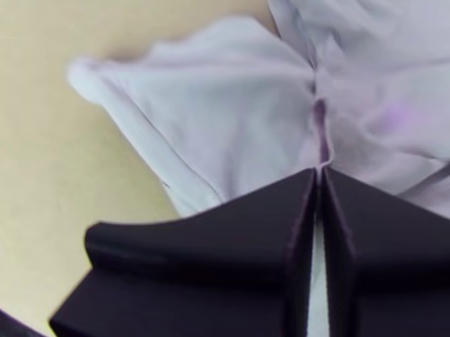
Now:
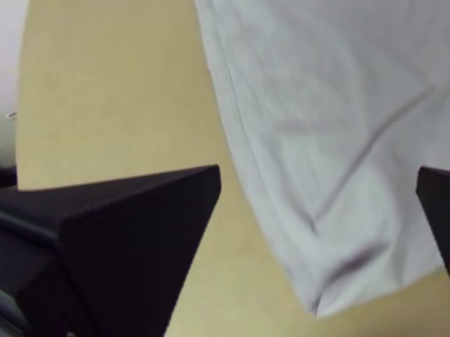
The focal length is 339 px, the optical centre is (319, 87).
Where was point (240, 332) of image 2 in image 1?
out of view
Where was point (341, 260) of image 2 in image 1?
out of view
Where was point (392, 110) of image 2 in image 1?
hidden
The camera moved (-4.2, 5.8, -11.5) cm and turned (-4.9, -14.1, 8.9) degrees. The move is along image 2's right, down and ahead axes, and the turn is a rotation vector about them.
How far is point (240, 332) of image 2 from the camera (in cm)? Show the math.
Match in image 1: out of view, so can't triangulate
Depth ≈ 22.8 cm
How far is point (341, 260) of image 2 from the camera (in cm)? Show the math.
Match in image 1: out of view, so can't triangulate
Depth ≈ 26.3 cm
